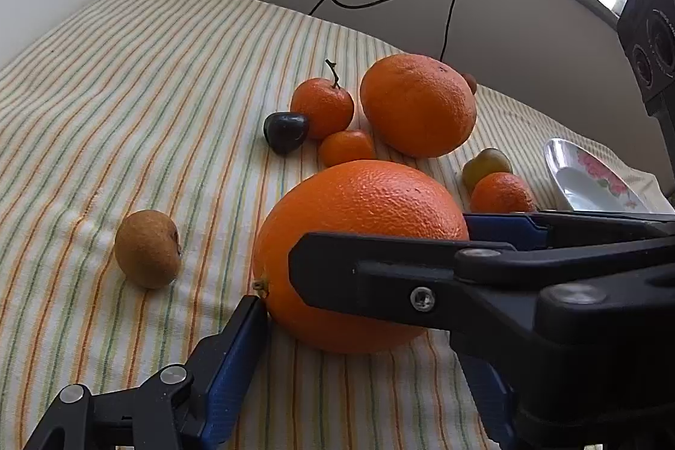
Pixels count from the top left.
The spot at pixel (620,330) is 97 mm above the bed.
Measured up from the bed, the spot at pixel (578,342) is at 93 mm.
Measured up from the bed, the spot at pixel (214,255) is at 0 mm.
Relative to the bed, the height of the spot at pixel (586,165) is 22 mm.
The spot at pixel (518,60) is 21 mm above the bed.
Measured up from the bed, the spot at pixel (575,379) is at 89 mm.
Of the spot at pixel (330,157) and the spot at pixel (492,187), the spot at pixel (330,157) is lower.
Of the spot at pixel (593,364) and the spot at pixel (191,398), the spot at pixel (191,398) is lower.
